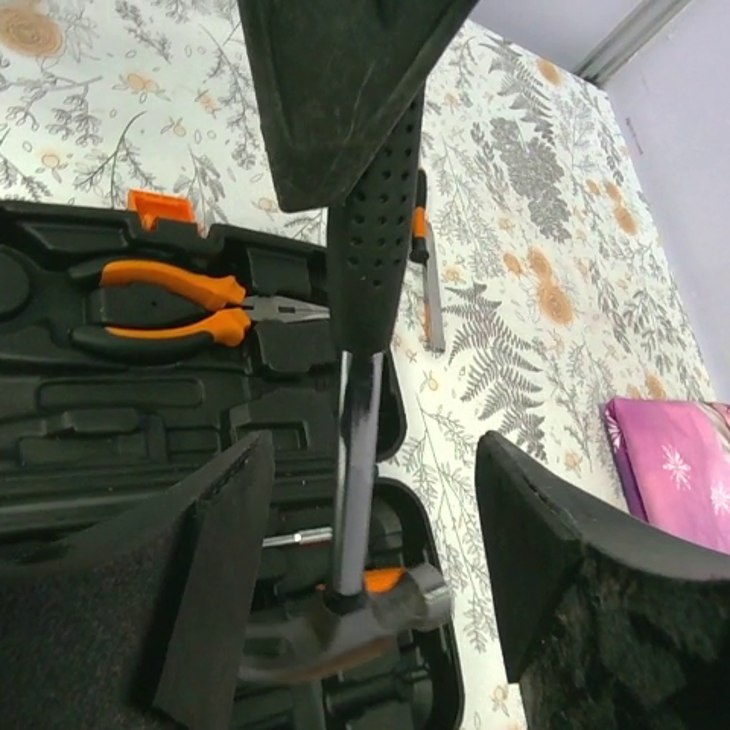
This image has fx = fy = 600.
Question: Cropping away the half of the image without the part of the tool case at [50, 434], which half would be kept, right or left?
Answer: Left.

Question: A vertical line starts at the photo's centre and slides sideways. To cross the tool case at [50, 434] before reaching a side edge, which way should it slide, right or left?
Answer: Left.

